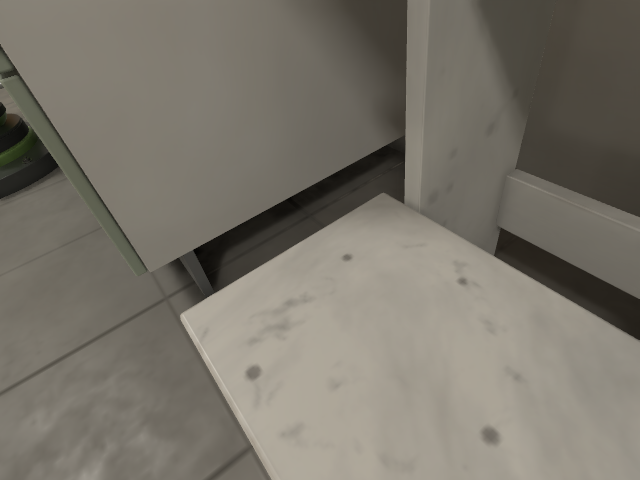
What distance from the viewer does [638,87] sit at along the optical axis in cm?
45.9

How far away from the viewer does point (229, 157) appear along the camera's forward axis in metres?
0.527

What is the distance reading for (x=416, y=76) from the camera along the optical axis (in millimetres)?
260

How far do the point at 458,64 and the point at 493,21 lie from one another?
3.9cm

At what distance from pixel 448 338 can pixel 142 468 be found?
0.411 metres

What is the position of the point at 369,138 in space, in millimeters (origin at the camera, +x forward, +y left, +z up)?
(673, -88, 180)

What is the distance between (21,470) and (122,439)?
12.2cm

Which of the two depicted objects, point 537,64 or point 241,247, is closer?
point 537,64

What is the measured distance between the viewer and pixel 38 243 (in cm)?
80.7

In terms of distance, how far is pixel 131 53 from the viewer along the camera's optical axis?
1.310 ft

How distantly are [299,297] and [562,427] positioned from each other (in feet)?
0.561

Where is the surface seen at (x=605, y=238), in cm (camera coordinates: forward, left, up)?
(34.6, -26.0, 0.1)

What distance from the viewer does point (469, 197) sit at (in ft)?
1.233

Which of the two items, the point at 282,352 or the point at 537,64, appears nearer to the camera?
the point at 282,352

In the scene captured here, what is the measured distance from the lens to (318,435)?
207mm

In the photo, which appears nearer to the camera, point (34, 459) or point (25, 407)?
point (34, 459)

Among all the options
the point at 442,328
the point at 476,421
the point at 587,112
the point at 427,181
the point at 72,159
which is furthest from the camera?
the point at 587,112

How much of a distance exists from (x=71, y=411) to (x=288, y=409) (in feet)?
1.480

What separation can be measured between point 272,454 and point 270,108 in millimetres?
442

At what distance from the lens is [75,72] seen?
0.379 meters

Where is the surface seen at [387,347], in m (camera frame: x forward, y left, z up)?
(0.239, -0.043, -0.068)

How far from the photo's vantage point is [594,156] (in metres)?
0.538

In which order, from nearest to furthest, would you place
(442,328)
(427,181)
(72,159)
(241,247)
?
(442,328) → (427,181) → (72,159) → (241,247)
